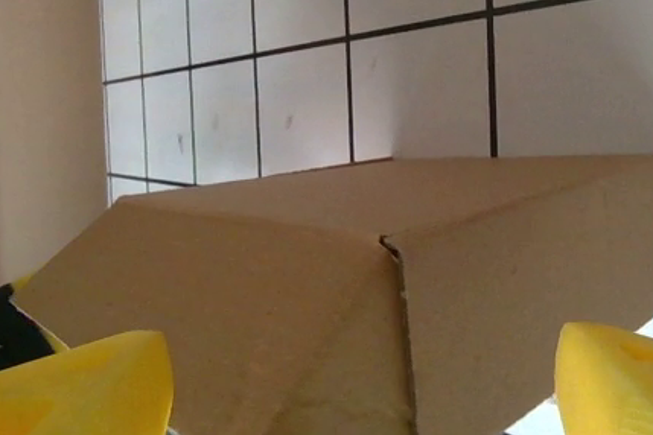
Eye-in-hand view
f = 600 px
> What is the depth value of the box @ (378,298), in inches? Leave out the unit.
4.7
